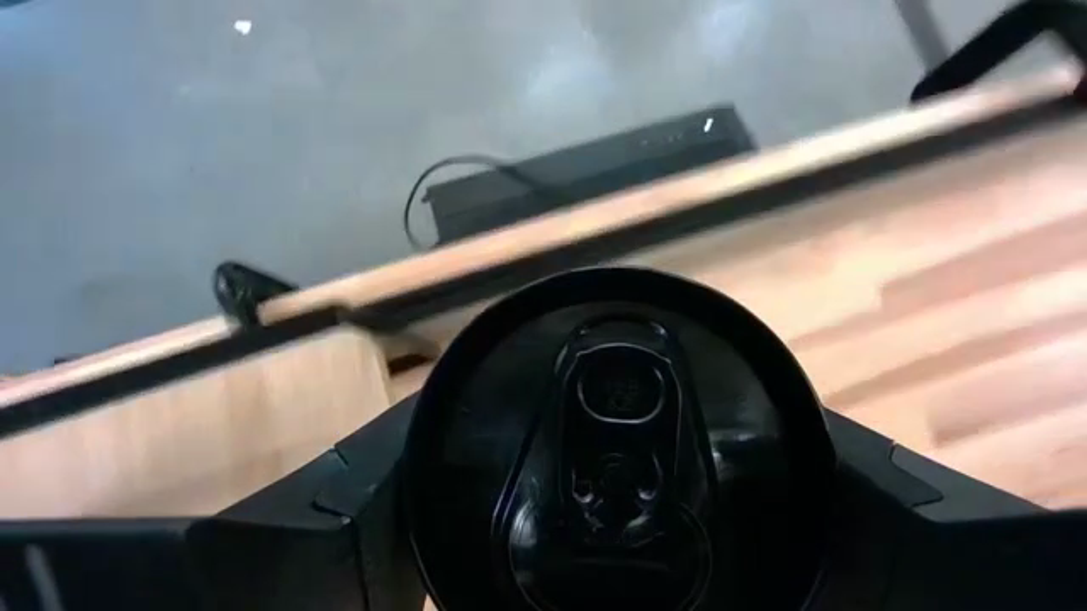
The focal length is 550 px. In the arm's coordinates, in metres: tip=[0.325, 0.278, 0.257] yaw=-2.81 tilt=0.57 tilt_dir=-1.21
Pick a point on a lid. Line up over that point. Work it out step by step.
Lid: pixel (620, 423)
Going straight down, the gripper lands at: (597, 406)
Gap right in the image ≈ 0.001 m
Gap up in the image ≈ -0.004 m
Image right, in the arm's axes = (cos(yaw), sin(yaw)) = (cos(-2.81), sin(-2.81)) = (-0.946, -0.326)
Image up, in the arm's axes = (-sin(yaw), cos(yaw)) = (0.326, -0.946)
Move = gap right × image right + gap up × image up = 0.001 × (-0.946, -0.326) + (-0.004) × (0.326, -0.946) = (-0.002, 0.003) m
New position = tip + move = (0.325, 0.278) + (-0.002, 0.003) = (0.323, 0.281) m
Length of the move = √((-0.002)² + 0.003²) = 0.004 m
Lined up before the move (within 0.02 m)? 0.004 < 0.02, so yes
